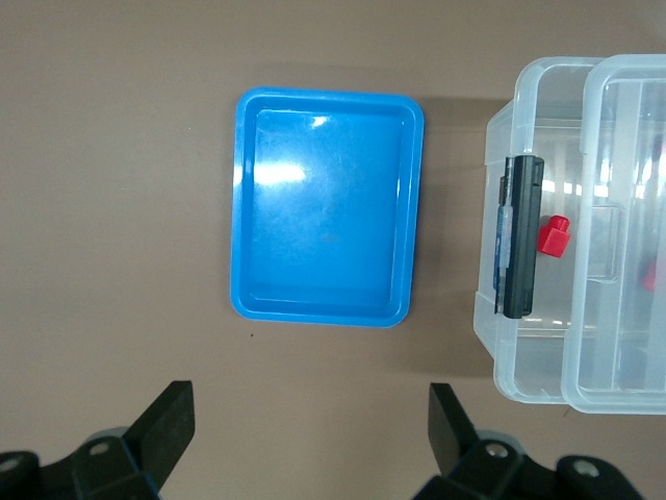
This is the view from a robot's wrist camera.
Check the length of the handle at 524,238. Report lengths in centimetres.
17.7
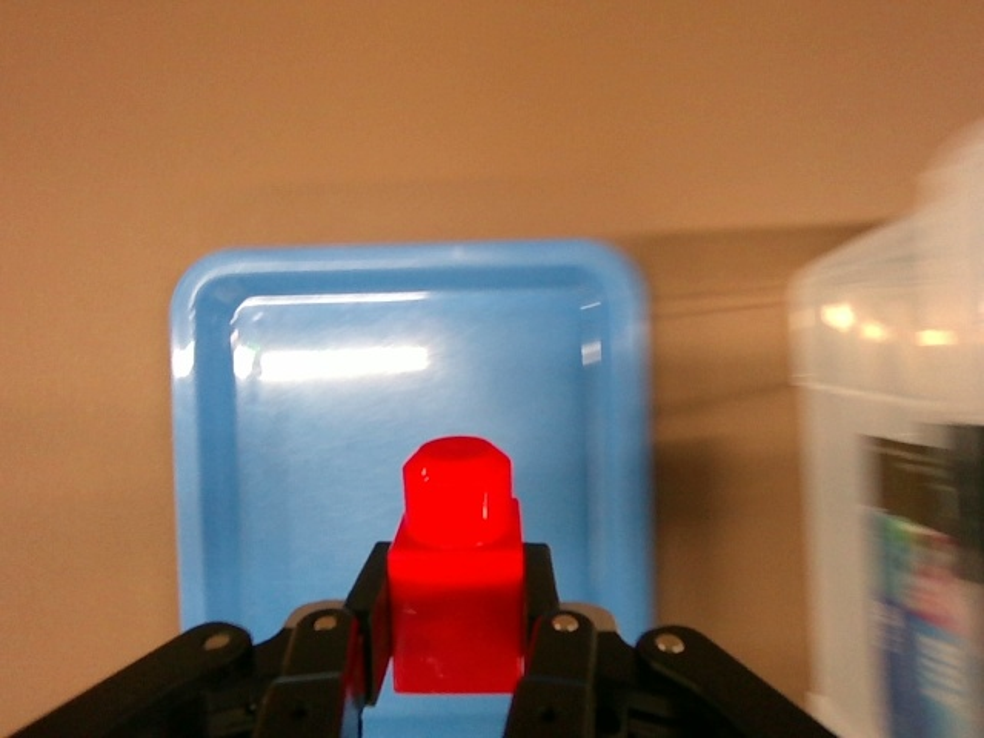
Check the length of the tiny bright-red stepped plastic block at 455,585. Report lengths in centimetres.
6.0
